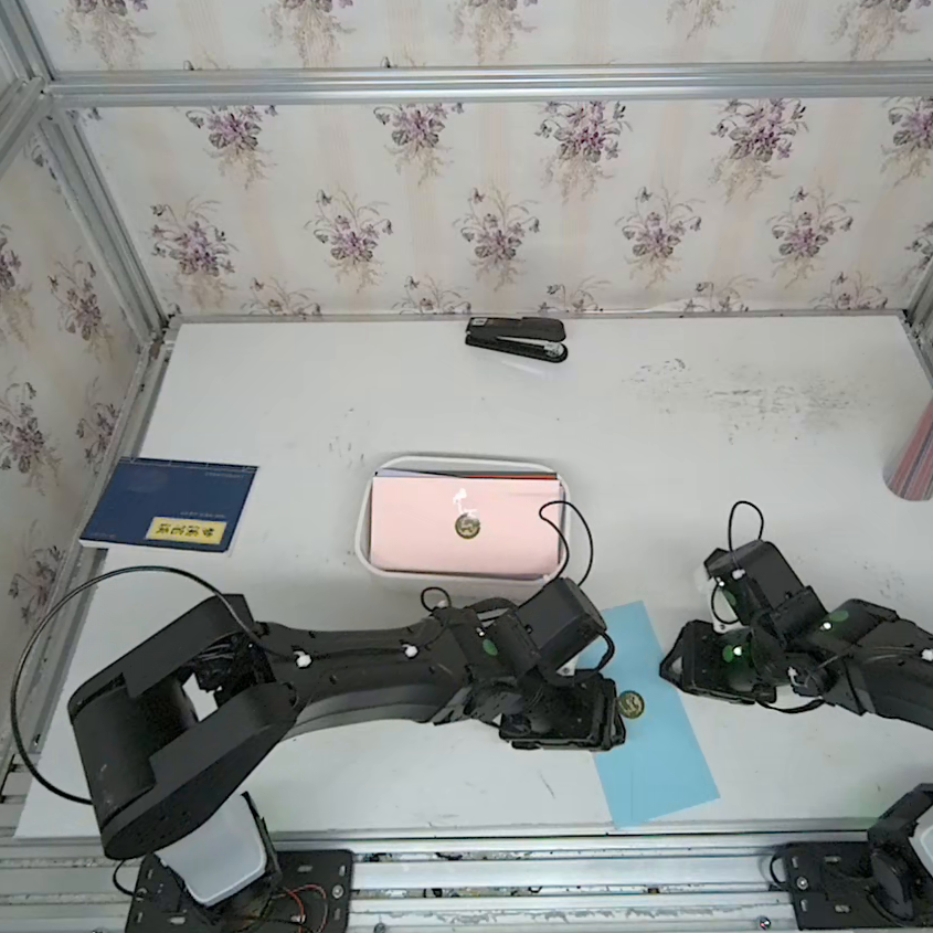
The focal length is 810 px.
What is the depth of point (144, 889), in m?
0.75
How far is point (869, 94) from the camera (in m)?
1.02
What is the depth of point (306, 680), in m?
0.48
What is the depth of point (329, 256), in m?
1.19
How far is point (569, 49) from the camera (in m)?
0.97
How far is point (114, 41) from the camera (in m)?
0.94
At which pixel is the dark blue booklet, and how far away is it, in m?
(149, 501), 1.031 m
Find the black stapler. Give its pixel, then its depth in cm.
(542, 337), 118.6 cm
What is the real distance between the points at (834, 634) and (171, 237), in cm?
99.1
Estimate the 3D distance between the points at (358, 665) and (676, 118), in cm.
79.9
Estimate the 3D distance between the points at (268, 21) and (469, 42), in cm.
23.3
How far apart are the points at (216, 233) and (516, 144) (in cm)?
44.9
